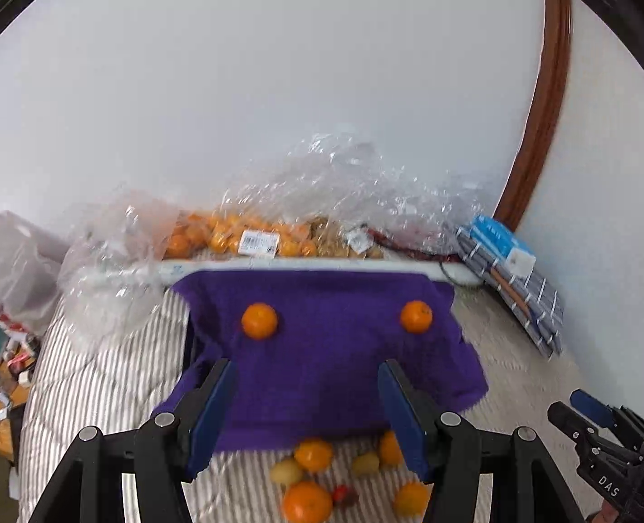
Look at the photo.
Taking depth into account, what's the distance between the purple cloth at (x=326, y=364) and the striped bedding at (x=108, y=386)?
Approx. 250mm
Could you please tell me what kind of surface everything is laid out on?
Everything is laid out on a striped, quilted fabric surface that looks like bedding, next to a pale wall.
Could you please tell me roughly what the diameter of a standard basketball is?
About 24 centimetres
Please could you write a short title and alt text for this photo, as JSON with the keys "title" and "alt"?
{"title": "Robot Arms and Fruit", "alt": "Dark robot grippers reach over a purple cloth with orange fruits on it, with clear plastic bags of fruit behind."}
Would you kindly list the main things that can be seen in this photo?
I can see dark robot arms with grippers, a purple cloth, orange fruits, a few brownish round items, a small red round item, clear plastic bags, a blue and white packet and a checked cloth item.
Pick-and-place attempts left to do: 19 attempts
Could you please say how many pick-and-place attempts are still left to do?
There are 19 pick-and-place attempts left to do.
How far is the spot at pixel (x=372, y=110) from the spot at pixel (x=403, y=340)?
Approx. 382mm
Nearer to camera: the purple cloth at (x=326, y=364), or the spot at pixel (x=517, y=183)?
The purple cloth at (x=326, y=364)
